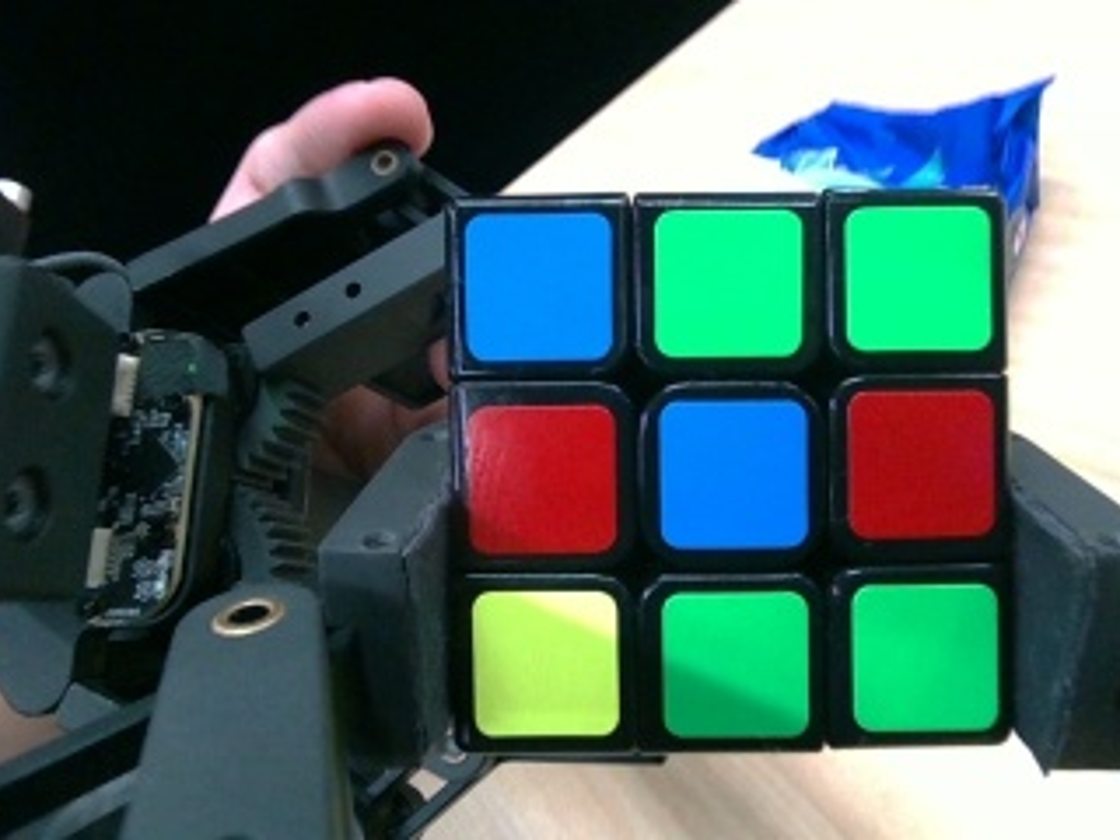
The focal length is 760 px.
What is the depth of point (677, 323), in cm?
7.9
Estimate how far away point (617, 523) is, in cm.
8.1
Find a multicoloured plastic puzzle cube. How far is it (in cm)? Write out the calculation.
Pixel: (733, 393)
Edge pixels: (724, 197), (733, 747)
Size in the image = √((733 - 724)² + (747 - 197)²) = 550 px
Actual size ≈ 5.8 cm
Distance from the camera = focal length × actual size / size in the image = 760 × 5.8 / 550 = 8.0 cm
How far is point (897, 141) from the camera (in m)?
0.322
